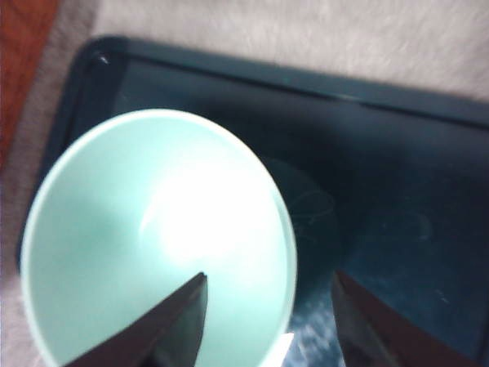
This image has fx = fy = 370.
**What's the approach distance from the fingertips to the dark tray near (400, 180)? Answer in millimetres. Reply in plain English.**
Measured along the approach axis, the fingertips are short of the dark tray near (400, 180) by 55 millimetres.

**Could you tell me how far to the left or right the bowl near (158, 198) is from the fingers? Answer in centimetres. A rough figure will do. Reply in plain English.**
Measured sideways from the fingers, the position of the bowl near (158, 198) is 6 centimetres to the left.

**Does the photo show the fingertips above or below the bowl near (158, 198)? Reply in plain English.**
In the photo, the fingertips are below the bowl near (158, 198).

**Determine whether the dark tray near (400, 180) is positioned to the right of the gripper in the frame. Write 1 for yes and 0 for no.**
1

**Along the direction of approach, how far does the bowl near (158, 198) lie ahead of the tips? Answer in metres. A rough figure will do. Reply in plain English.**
Along the tool axis, the bowl near (158, 198) sits beyond the tool tip by 0.08 metres.

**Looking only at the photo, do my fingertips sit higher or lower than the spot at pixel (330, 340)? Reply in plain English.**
The fingertips are higher in the photo.

